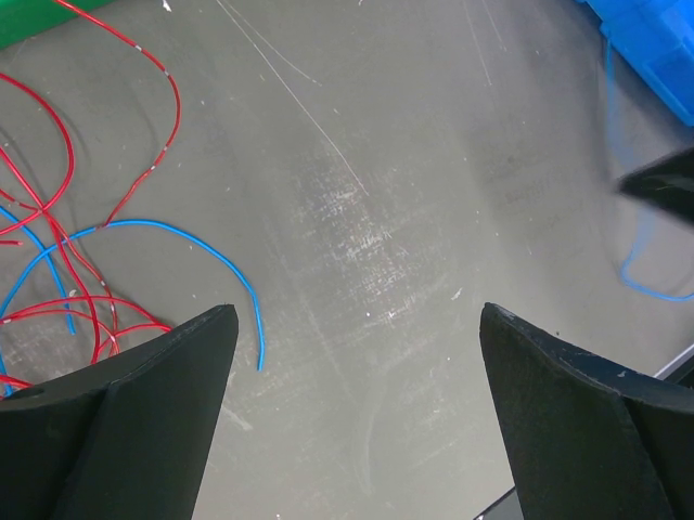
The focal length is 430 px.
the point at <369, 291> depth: 27.9 cm
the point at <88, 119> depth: 21.5 cm
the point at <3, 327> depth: 21.0 cm
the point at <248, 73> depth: 24.1 cm
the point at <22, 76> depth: 20.4 cm
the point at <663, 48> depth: 29.2 cm
